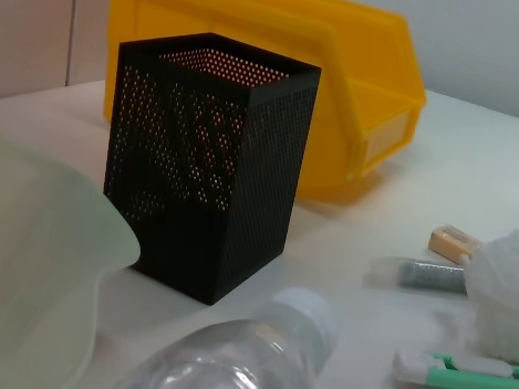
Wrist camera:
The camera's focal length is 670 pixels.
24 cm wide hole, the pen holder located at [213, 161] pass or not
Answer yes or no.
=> Yes
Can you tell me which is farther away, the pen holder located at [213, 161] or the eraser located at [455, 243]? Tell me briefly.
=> The eraser is farther.
